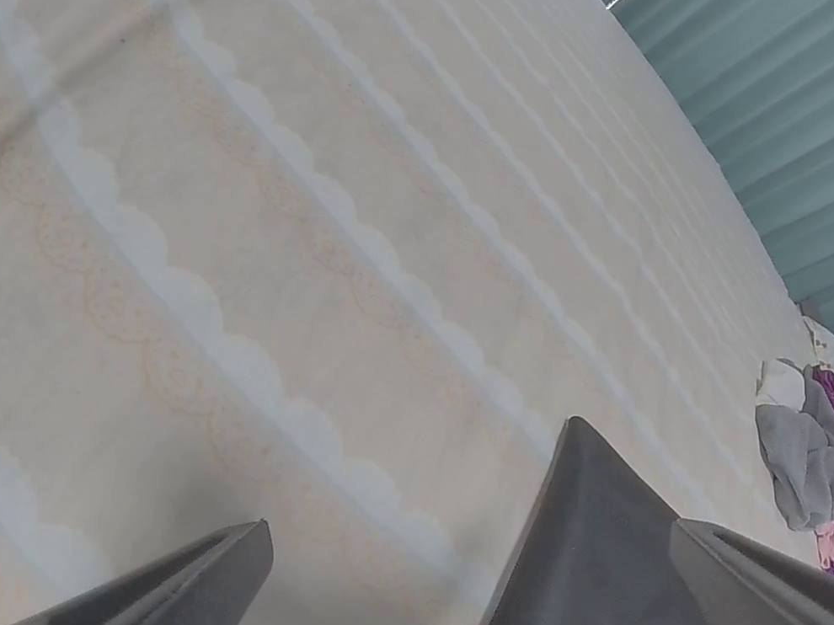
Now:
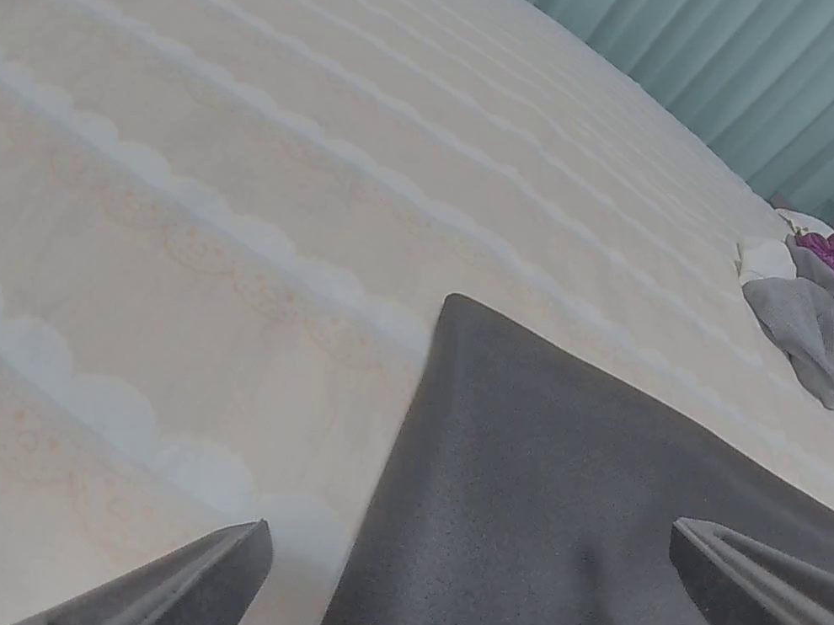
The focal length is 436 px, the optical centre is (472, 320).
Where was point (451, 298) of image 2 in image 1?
[575, 420]
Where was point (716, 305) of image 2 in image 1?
[732, 425]
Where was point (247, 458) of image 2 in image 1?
[450, 527]
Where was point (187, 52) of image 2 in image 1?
[401, 115]
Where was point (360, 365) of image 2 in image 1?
[515, 463]
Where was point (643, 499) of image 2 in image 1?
[655, 586]
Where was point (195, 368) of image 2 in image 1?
[423, 457]
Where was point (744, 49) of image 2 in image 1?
[825, 158]
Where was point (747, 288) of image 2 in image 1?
[759, 411]
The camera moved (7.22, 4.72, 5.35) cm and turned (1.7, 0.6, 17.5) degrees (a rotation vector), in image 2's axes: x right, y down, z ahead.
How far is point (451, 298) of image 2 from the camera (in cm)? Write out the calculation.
Same point in image 1: (575, 420)
Lens distortion: small
Without the rotation = (575, 420) rotated by (-1.7, -0.6, -17.5) degrees = (598, 398)
Shift in x = 598 - 451 = 147 px
Pixels from centre = 598 - 472 = 126 px
Depth = (focal length * move right - pixels from centre * move ahead) / shift = (436 * 7.22 - 126 * 5.35) / 147 = (3147.92 - 674.1) / 147 = 2473.82 / 147 = 16.8 cm
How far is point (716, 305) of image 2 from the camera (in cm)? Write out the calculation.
Same point in image 1: (732, 425)
Lens distortion: too large to triangulate
Depth ~ 34.1 cm
